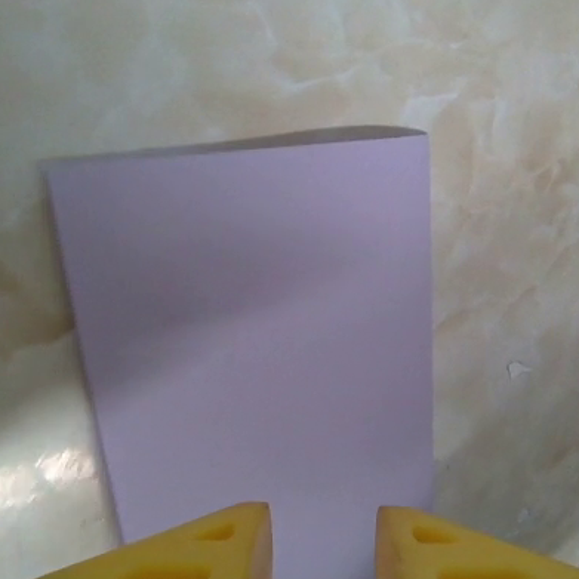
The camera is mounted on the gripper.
> In the wrist view, how should the gripper be shifted to sit in line with the paper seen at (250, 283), in cm?
1.7 left, then 2.2 up
